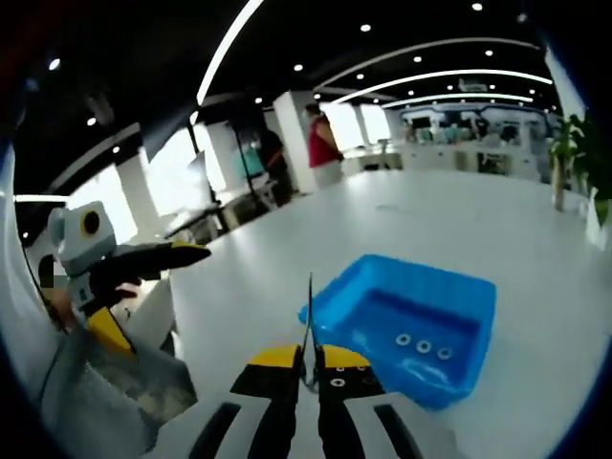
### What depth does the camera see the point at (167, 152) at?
2981 mm

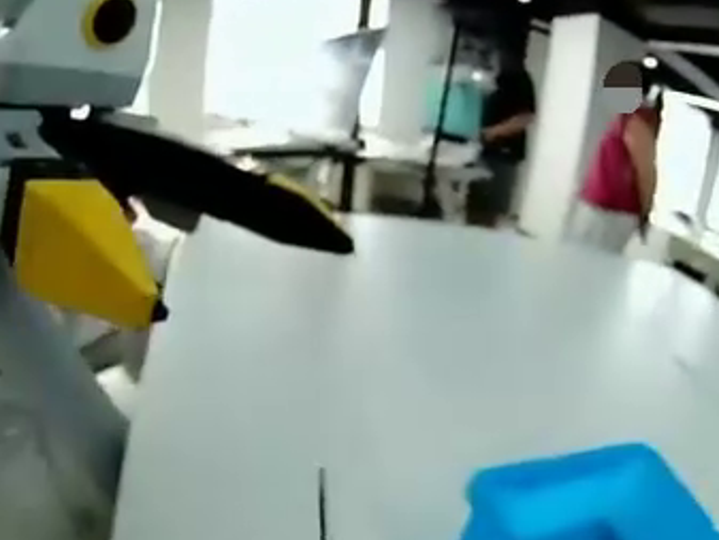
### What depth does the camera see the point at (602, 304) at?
579 mm

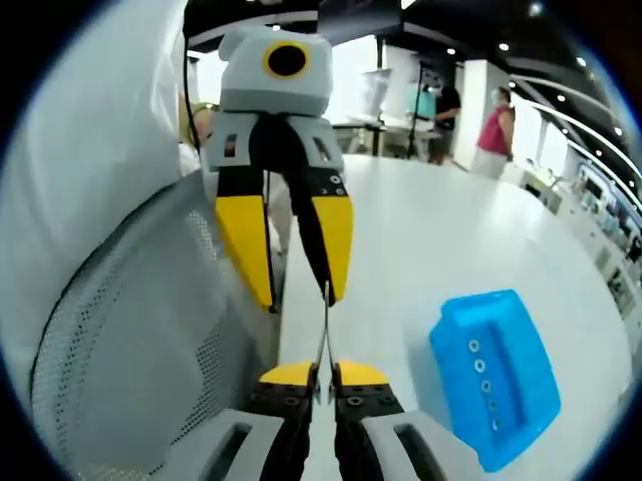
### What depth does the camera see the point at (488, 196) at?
520 mm

